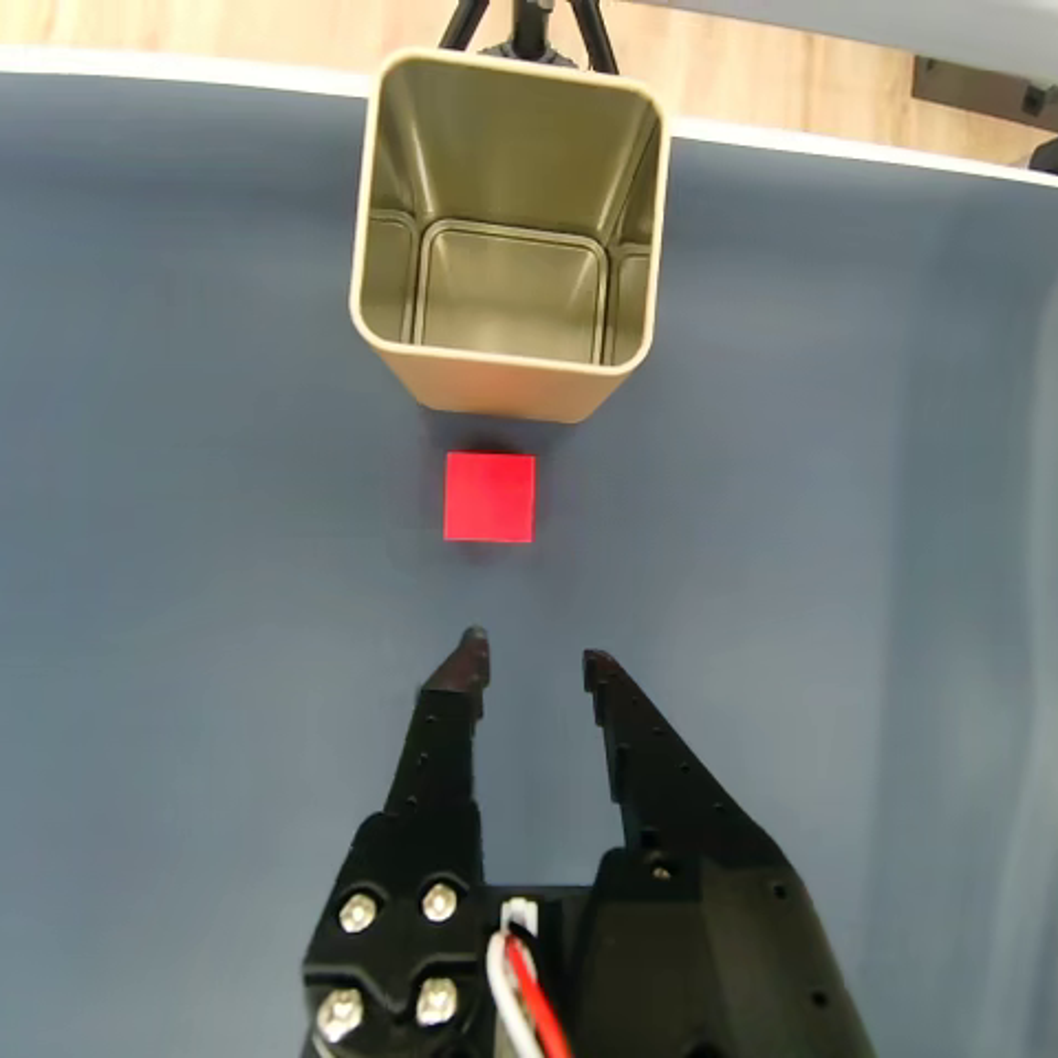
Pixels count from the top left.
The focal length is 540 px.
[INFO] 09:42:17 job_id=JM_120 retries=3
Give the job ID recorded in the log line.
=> The job ID is JM_120.
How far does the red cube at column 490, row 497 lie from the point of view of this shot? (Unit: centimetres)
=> 19.7
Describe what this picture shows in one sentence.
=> A black two-fingered gripper points towards a red block and an open tan container on a blue-grey surface.
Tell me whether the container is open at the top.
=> Yes, the container is open at the top.
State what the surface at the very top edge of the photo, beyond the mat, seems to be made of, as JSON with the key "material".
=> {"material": "wood or a wood-look laminate"}
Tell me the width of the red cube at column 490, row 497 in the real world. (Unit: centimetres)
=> 3.3
